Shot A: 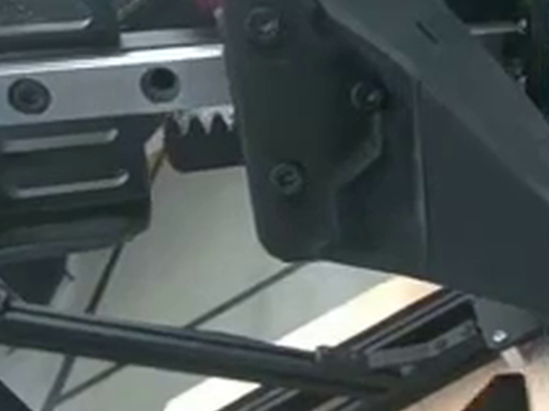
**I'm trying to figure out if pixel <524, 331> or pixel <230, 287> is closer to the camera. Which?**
It looks like pixel <524, 331> is nearer.

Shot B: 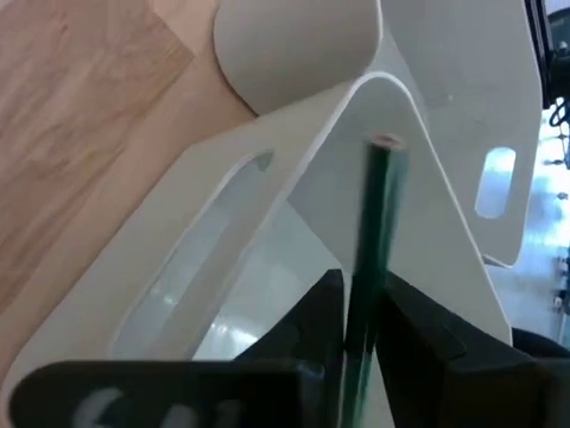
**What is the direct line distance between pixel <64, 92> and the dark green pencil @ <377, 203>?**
That's roughly 0.105 meters.

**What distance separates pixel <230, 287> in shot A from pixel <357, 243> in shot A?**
3.054 meters or so.

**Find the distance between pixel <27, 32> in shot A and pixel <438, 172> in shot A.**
Best guess: 0.081 meters.

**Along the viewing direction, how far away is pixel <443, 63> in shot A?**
0.105 meters or so.

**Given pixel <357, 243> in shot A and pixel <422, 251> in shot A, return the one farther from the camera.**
Probably pixel <357, 243> in shot A.

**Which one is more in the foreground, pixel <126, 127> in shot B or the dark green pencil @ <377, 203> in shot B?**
Looks like the dark green pencil @ <377, 203> in shot B.

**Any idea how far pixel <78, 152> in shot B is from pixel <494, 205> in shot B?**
Approximately 0.230 meters.

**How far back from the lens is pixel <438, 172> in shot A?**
Roughly 0.107 meters from the viewpoint.

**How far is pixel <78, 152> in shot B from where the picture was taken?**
It's roughly 0.128 meters from the lens.

